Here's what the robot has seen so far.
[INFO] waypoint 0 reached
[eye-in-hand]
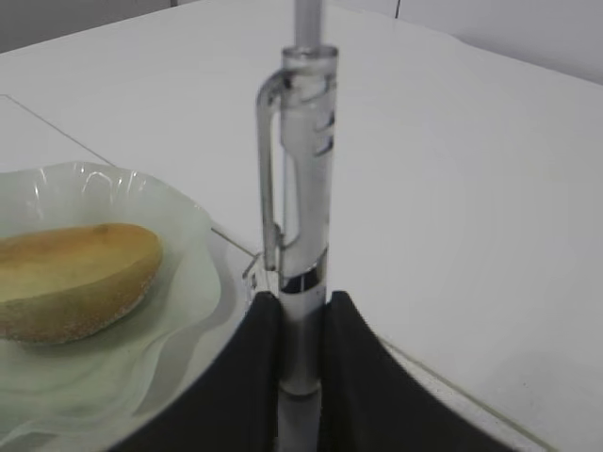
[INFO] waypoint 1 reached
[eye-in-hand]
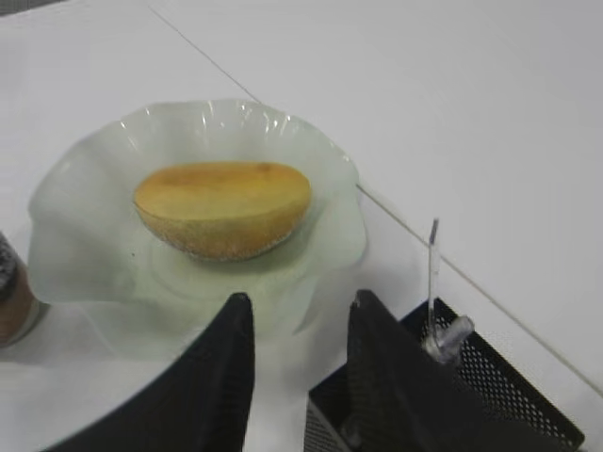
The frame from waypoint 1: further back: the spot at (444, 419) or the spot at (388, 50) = The spot at (388, 50).
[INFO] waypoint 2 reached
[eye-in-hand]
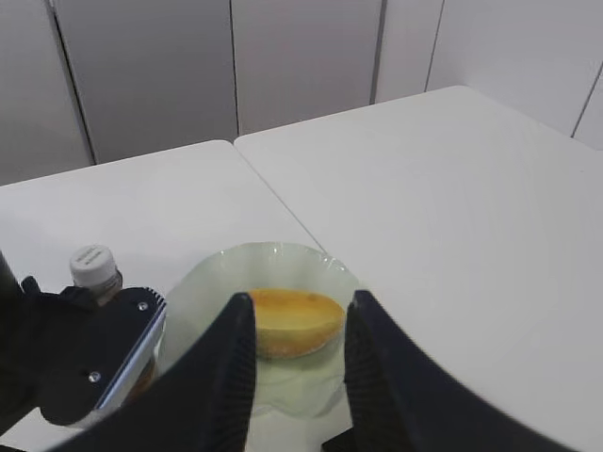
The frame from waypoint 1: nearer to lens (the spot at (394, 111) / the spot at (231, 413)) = The spot at (231, 413).
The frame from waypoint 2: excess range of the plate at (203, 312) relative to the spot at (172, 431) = 44.3 centimetres.
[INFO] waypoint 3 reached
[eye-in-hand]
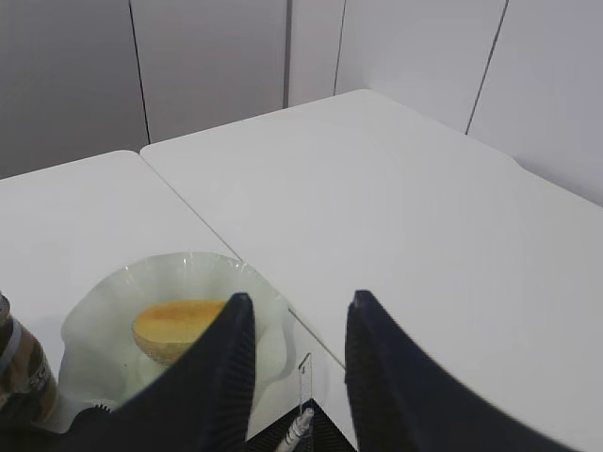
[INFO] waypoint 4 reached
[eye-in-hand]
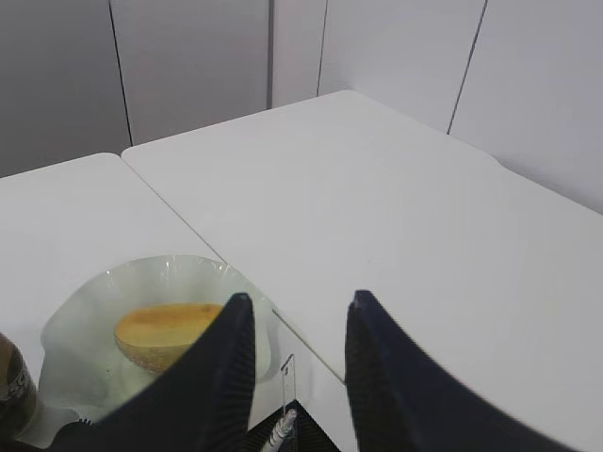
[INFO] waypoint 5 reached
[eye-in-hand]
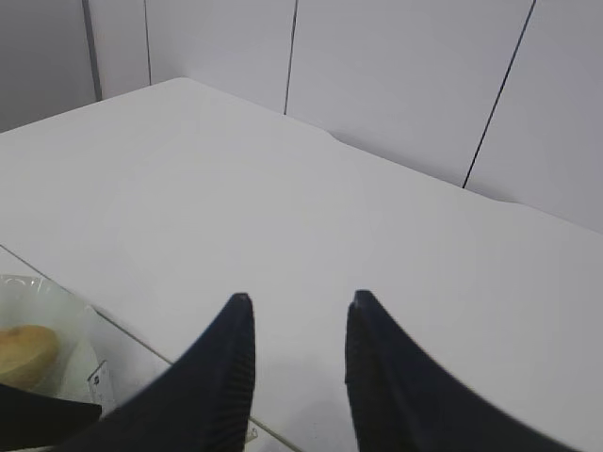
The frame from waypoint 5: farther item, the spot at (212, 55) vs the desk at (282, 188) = The spot at (212, 55).
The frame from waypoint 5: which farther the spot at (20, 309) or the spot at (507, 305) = The spot at (507, 305).
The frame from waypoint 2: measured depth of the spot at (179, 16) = 111.4 centimetres.
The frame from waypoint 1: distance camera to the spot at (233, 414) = 8.9 centimetres.
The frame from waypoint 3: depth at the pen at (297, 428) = 31.5 centimetres.
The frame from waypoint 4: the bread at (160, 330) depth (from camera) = 44.6 centimetres.
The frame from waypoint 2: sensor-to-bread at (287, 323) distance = 45.7 centimetres.
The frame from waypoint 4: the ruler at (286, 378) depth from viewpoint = 48.8 centimetres.
